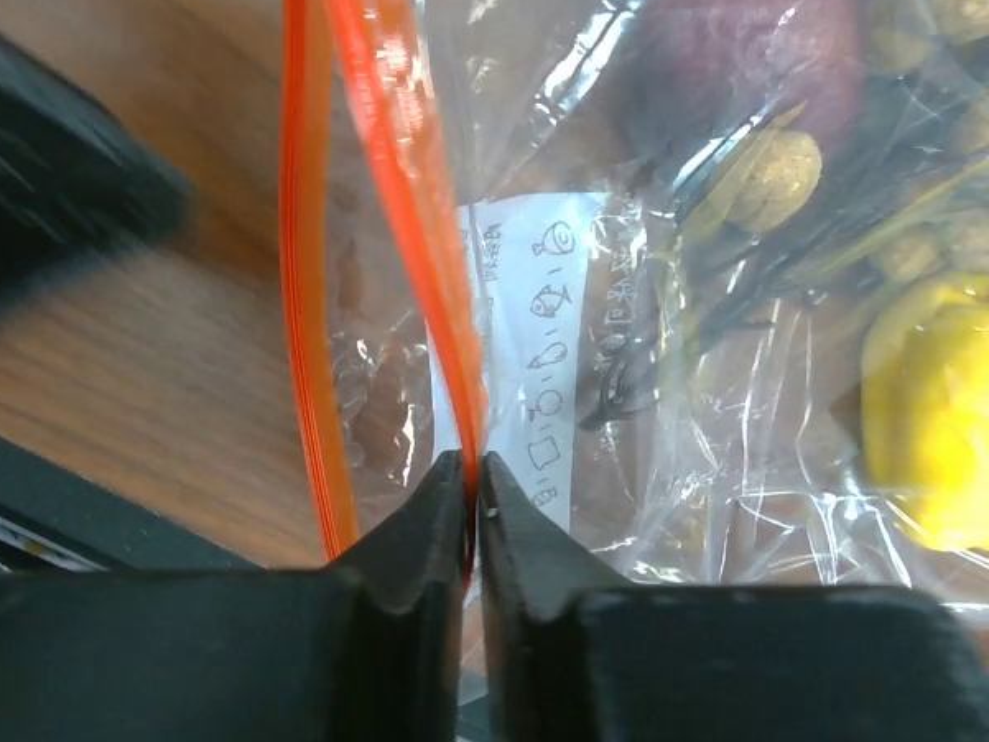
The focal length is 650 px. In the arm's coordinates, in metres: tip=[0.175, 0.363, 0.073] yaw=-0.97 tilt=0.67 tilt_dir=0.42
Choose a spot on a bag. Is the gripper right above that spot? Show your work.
Bag: pixel (695, 252)
Going straight down, the gripper lands at: (445, 402)
Gap right in the picture ≈ 0.081 m
Gap up in the picture ≈ 0.048 m
Picture right, in the arm's axes = (cos(yaw), sin(yaw)) = (cos(-0.97), sin(-0.97)) = (0.565, -0.825)
Picture up, in the arm's axes = (-sin(yaw), cos(yaw)) = (0.825, 0.565)
Move = gap right × picture right + gap up × picture up = 0.081 × (0.565, -0.825) + 0.048 × (0.825, 0.565) = (0.085, -0.040) m
New position = tip + move = (0.175, 0.363) + (0.085, -0.040) = (0.260, 0.323) m
Distance to move = √(0.085² + (-0.040)²) = 0.094 m
Lined up (within 0.02 m)? 0.094 ≥ 0.02, so no
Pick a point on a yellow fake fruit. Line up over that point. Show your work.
Yellow fake fruit: pixel (925, 361)
Going straight down, the gripper lands at: (445, 402)
Gap right in the picture ≈ 0.155 m
Gap up in the picture ≈ 0.014 m
Picture right, in the arm's axes = (cos(yaw), sin(yaw)) = (cos(-0.97), sin(-0.97)) = (0.565, -0.825)
Picture up, in the arm's axes = (-sin(yaw), cos(yaw)) = (0.825, 0.565)
Move = gap right × picture right + gap up × picture up = 0.155 × (0.565, -0.825) + 0.014 × (0.825, 0.565) = (0.099, -0.120) m
New position = tip + move = (0.175, 0.363) + (0.099, -0.120) = (0.274, 0.243) m
Distance to move = √(0.099² + (-0.120)²) = 0.156 m
Already lined up (within 0.02 m)? 0.156 ≥ 0.02, so no
